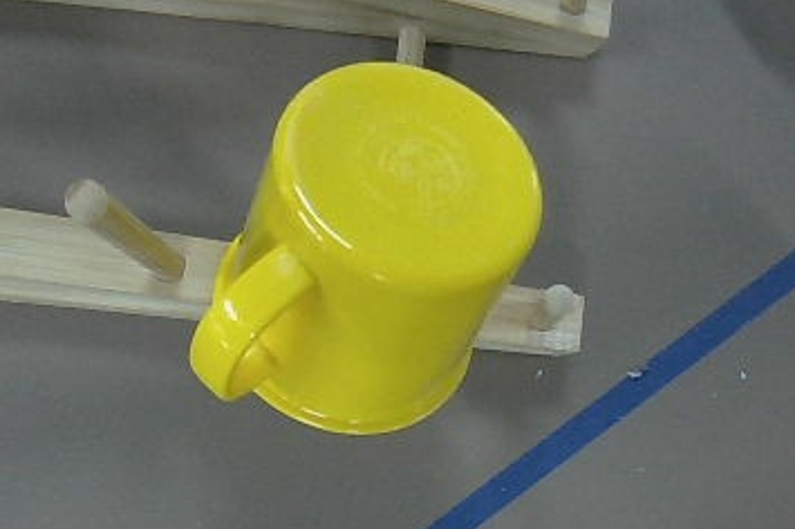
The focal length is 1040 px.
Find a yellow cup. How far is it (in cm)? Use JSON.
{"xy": [397, 207], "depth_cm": 23.5}
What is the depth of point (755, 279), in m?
0.345
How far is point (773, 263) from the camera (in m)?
0.345
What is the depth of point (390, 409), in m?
0.275
